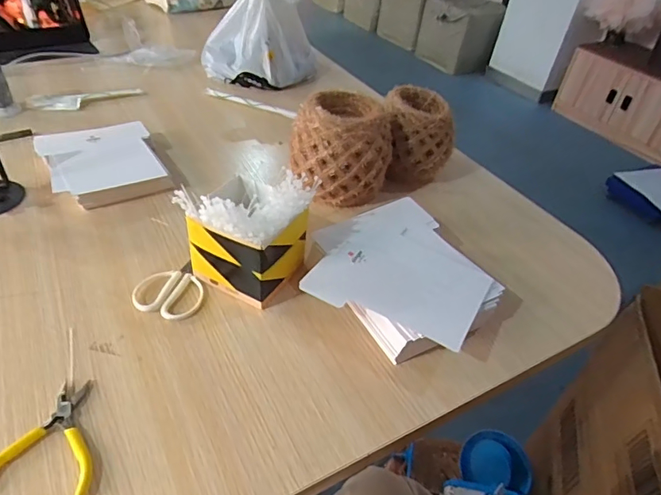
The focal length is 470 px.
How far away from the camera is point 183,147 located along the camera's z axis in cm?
83.6

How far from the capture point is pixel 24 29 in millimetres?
1105

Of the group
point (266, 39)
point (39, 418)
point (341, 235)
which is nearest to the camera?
point (39, 418)

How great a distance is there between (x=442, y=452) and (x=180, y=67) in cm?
106.0

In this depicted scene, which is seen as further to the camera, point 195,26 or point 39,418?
point 195,26

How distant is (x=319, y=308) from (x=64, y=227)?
1.200ft

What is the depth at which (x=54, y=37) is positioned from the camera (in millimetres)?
1141

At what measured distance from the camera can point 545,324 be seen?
581 millimetres

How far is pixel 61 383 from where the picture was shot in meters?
0.461

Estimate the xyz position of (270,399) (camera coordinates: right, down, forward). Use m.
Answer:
(-0.059, 0.150, 0.468)

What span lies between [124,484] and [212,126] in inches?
26.23

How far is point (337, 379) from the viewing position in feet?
1.630

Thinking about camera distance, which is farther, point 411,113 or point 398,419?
point 411,113

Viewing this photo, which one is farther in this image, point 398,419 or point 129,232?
point 129,232

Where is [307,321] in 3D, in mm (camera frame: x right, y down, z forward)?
(-27, 87, 554)

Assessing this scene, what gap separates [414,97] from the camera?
31.36 inches

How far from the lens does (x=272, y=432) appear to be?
0.442 meters

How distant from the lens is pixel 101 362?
0.483 m

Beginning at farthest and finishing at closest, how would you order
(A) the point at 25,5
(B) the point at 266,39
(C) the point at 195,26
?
(C) the point at 195,26 > (A) the point at 25,5 > (B) the point at 266,39

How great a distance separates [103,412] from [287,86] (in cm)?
81.6

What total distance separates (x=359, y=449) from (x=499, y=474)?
0.659 m

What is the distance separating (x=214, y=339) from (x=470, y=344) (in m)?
0.289

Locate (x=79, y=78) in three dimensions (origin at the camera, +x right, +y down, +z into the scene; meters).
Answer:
(-0.533, -0.360, 1.005)
